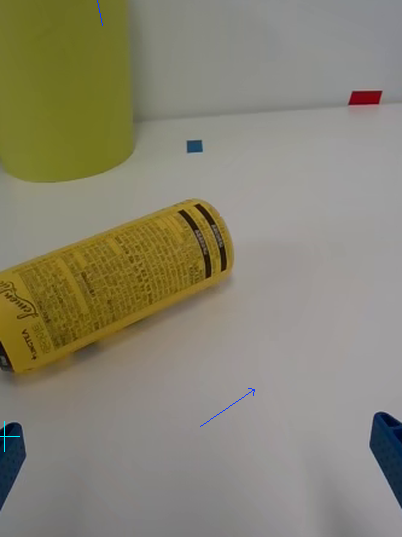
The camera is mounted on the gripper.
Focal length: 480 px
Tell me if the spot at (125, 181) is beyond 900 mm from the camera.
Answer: nope
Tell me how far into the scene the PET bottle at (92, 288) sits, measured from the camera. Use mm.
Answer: approximately 282 mm
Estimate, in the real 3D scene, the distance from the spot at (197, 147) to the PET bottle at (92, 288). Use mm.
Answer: approximately 345 mm
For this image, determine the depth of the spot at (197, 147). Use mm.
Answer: approximately 583 mm
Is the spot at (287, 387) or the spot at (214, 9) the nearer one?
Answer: the spot at (287, 387)
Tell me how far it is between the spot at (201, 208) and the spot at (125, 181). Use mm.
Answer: approximately 206 mm
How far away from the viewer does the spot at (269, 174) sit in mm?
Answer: approximately 513 mm
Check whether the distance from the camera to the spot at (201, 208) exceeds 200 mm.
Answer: yep
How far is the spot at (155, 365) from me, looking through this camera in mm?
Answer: approximately 297 mm
